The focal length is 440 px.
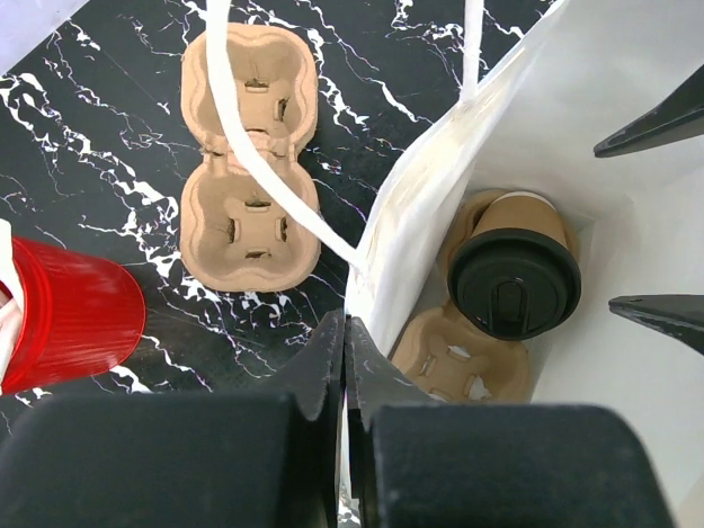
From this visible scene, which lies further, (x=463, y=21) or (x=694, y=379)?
(x=463, y=21)

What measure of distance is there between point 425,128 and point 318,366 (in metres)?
0.37

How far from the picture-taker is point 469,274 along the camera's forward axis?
30.5 centimetres

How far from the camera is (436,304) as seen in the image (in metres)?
0.37

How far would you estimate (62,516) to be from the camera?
0.03 metres

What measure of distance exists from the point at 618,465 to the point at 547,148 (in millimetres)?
277

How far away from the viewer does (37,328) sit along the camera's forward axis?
250 millimetres

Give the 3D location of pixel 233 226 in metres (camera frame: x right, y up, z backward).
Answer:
(-0.102, 0.032, -0.381)

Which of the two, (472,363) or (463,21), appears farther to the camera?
(463,21)

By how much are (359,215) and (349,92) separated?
0.399ft

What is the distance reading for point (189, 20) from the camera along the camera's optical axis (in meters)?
0.43

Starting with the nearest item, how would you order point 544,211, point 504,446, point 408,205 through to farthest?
1. point 504,446
2. point 408,205
3. point 544,211

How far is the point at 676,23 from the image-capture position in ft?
0.53

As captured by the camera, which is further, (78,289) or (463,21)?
(463,21)

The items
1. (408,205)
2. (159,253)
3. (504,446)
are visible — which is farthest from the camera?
(159,253)

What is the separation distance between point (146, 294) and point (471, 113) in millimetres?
337

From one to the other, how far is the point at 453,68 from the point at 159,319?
0.37 meters

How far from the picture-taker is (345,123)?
42.1 centimetres

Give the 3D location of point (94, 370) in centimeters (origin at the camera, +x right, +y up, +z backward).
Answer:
(-21.5, -8.9, -36.2)

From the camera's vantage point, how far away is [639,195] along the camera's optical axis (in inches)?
10.70

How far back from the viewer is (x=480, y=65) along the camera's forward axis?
1.417 ft

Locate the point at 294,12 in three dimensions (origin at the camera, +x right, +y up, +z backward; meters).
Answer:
(-0.057, 0.248, -0.433)

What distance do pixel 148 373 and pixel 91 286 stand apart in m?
0.11
